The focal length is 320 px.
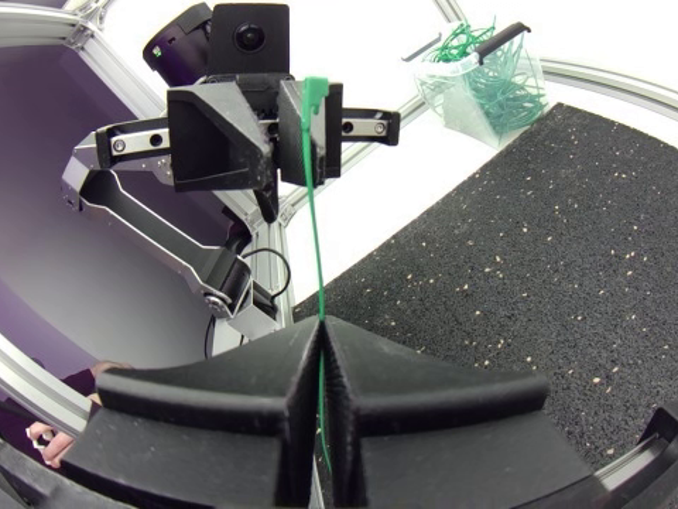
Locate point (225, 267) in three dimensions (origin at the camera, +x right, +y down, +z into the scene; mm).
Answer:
(-162, 20, 439)

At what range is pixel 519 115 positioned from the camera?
42.7 centimetres

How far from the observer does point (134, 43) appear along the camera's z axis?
0.517m

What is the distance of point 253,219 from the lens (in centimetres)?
79.6

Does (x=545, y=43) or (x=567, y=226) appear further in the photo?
(x=545, y=43)

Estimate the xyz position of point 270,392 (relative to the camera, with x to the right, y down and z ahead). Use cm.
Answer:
(-1.0, 2.0, 4.4)

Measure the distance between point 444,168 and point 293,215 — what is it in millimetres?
410

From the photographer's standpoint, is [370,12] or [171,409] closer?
[171,409]

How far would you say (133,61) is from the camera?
541mm

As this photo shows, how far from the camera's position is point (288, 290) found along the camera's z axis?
568 millimetres

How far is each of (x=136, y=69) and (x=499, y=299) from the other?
81.8cm

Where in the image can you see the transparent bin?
[480,85]

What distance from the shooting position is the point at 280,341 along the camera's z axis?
0.256ft

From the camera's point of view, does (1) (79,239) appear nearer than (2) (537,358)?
No

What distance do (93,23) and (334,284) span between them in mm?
807

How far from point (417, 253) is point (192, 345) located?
5.170 ft

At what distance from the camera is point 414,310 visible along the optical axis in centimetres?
37.5

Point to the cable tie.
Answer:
(314, 241)

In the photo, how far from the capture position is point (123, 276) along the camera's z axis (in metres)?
1.454
